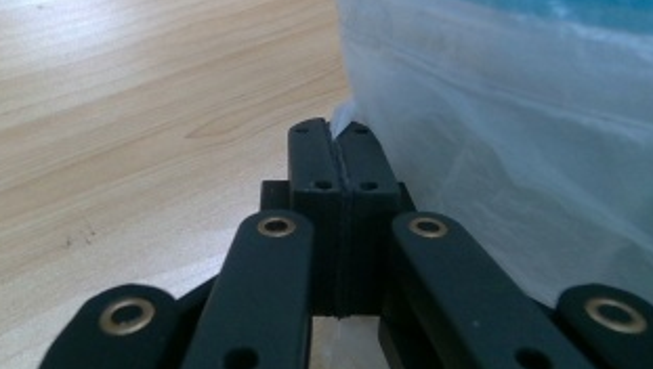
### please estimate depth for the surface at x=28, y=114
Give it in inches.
9.2 in.

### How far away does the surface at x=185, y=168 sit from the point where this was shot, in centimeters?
24.7 cm.

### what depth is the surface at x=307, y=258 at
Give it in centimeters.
6.9 cm.

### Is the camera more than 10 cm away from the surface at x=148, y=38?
Yes.

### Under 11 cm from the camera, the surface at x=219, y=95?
No.

